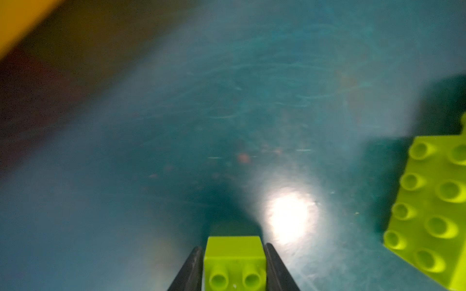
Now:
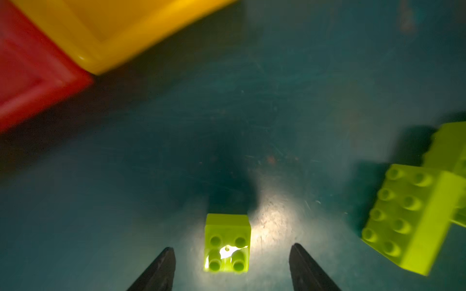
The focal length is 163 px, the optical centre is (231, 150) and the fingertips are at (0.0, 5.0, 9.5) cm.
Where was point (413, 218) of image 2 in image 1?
[459, 214]
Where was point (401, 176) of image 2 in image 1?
[433, 153]
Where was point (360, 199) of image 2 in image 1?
[375, 191]
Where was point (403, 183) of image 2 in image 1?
[436, 163]
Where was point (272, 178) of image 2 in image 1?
[249, 182]
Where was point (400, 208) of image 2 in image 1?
[436, 201]
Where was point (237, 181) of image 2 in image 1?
[204, 193]
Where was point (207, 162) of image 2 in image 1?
[161, 174]
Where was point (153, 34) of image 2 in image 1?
out of view
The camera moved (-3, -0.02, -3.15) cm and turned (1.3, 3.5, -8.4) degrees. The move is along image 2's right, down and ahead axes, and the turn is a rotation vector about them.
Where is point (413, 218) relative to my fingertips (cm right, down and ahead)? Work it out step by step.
Match in image 1: (459, 214)
Lens distortion: small
Corrected for the turn = (459, 214) rotated by (-1.3, -3.5, 8.4) degrees = (423, 243)
Shift in y = 243 - 218 = 25 px
Pixels from centre = 243 - 150 = 93 px
Depth = (focal length * move down - pixels from centre * move ahead) / shift = (163 * (-0.02) - 93 * (-3.15)) / 25 = (-3.26 - (-292.95)) / 25 = 289.69 / 25 = 11.6 cm
Right of the camera ~ 13.1 cm
Down from the camera ~ 4.5 cm
Offset = (right, down, depth) - fingertips = (13.1, 4.5, 11.6) - (0.0, 5.0, 9.5) = (13.1, -0.5, 2.1) cm
If I closed now, would that point be between the fingertips? no
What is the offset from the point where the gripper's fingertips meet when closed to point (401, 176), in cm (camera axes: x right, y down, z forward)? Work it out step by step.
Match in image 1: (433, 153)
Lens distortion: small
Corrected for the turn = (433, 153) rotated by (-1.3, -3.5, 8.4) degrees = (407, 183)
Shift in y = 183 - 176 = 7 px, too small to triangulate
Depth ~ 12.1 cm
Right of the camera ~ 12.7 cm
Down from the camera ~ 1.8 cm
Offset = (right, down, depth) - fingertips = (12.7, 1.8, 12.1) - (0.0, 5.0, 9.5) = (12.7, -3.2, 2.6) cm
If I closed now, would that point be between the fingertips? no
